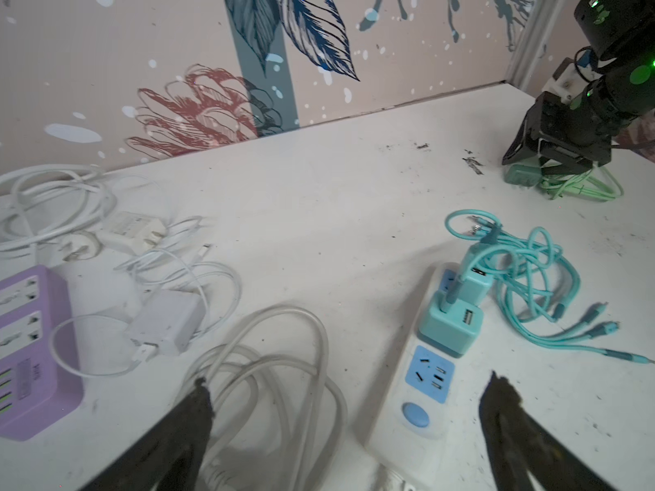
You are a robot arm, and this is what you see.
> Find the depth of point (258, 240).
36.9 cm
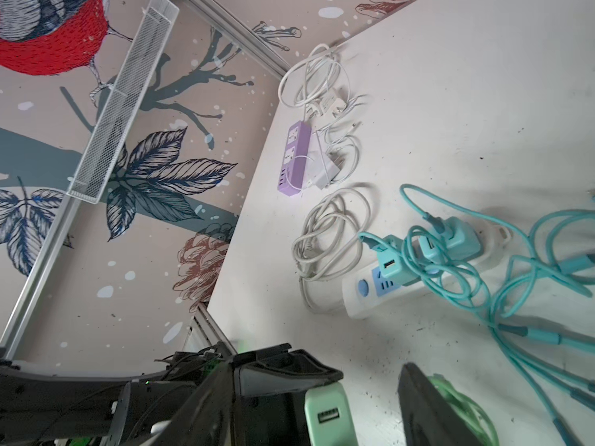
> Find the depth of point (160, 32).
64.0 cm
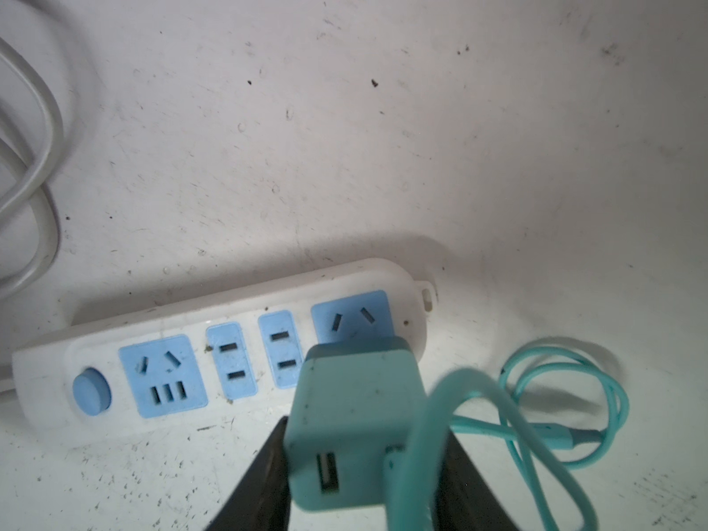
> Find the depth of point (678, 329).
15.3 cm
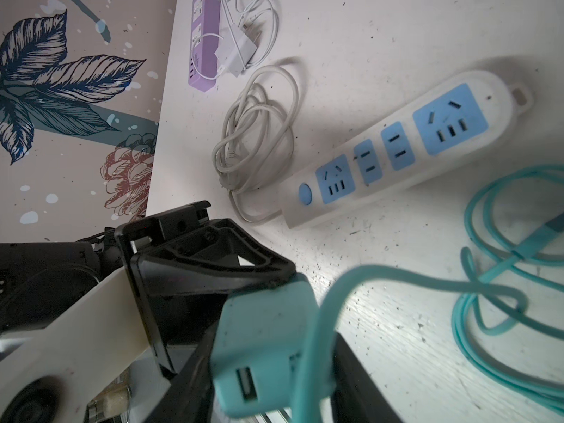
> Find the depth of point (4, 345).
9.8 cm
